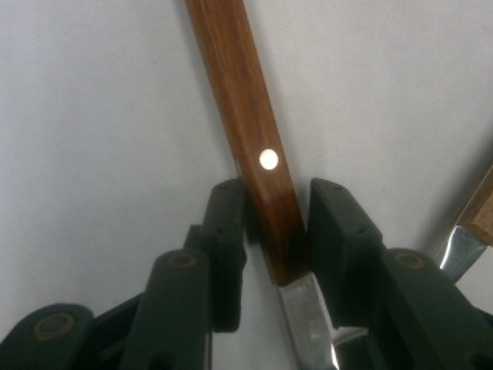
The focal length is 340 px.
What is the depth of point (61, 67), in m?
0.10
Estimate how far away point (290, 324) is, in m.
0.09
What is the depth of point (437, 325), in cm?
5.0
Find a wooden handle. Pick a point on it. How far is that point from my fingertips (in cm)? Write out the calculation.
Where the fingertips would meet: pixel (273, 203), depth: about 11.2 cm
Wooden handle: pixel (218, 16), depth: about 7.9 cm
Forward = object depth - fingertip depth = 7.9 - 11.2 = -3.3 cm
Right of the fingertips: about -1.5 cm
Down from the fingertips: about -4.6 cm
Straight-line distance = sqrt(forward^2 + right^2 + down^2) = sqrt((-3.3)^2 + (-1.5)^2 + (-4.6)^2) = 5.9 cm
